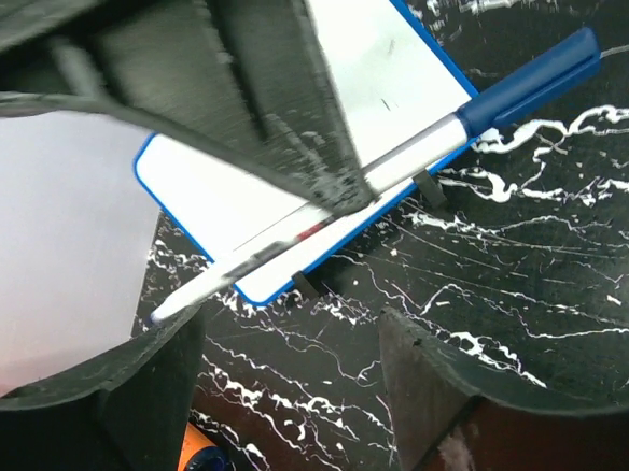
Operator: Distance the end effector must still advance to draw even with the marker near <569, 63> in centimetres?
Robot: 3.5cm.
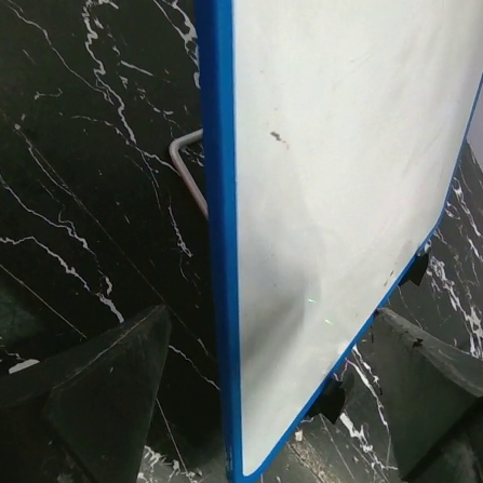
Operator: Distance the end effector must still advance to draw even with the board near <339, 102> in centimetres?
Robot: 3.9cm.
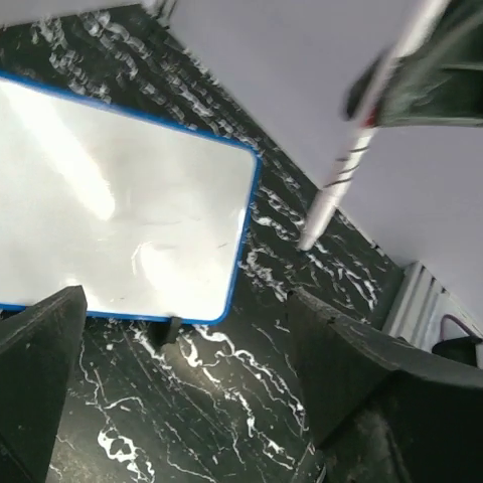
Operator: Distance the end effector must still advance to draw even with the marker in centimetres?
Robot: 9.6cm.
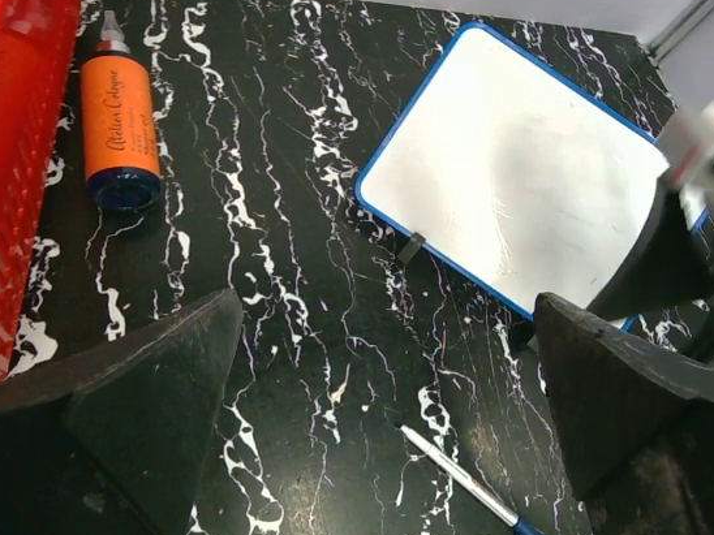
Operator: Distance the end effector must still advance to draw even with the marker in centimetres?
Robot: 3.0cm.
